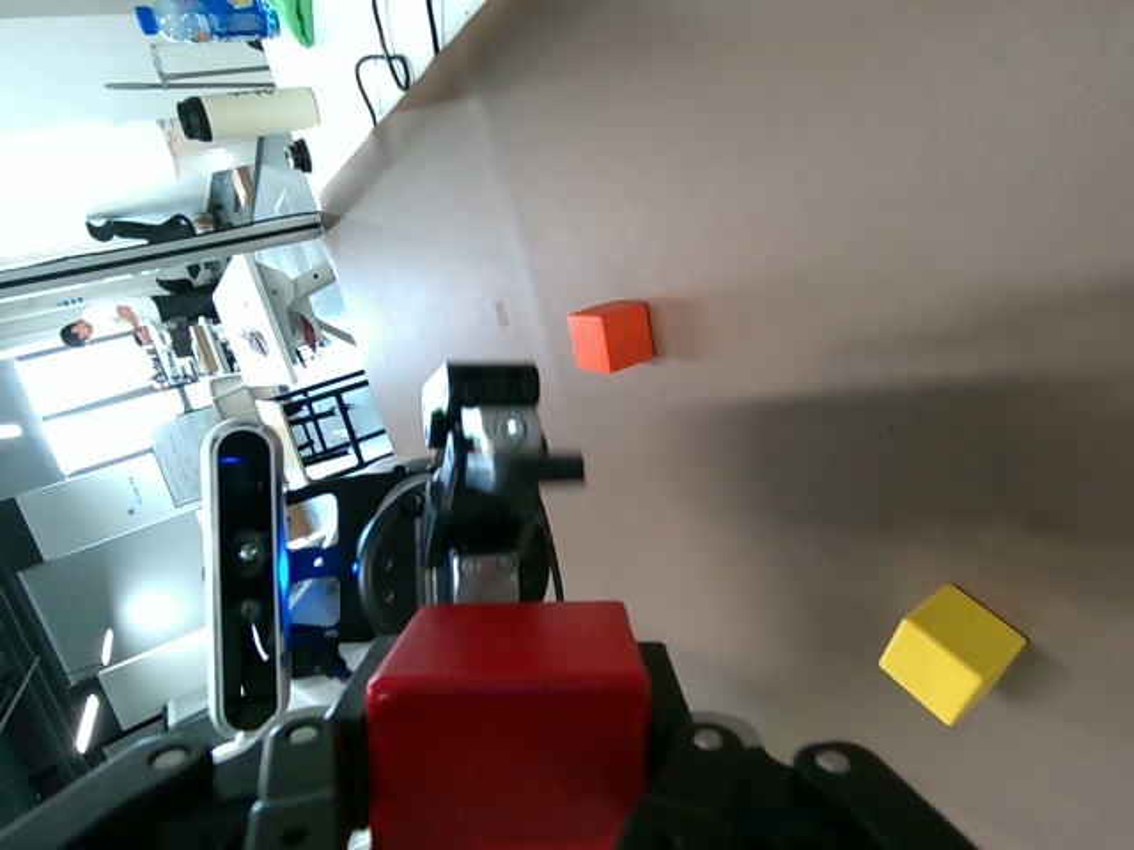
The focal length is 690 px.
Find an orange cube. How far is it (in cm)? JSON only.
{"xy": [612, 335], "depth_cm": 54.6}
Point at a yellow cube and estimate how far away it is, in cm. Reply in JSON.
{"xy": [954, 650], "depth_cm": 37.0}
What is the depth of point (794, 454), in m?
0.478
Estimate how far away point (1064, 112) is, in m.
0.287
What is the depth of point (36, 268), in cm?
113.6
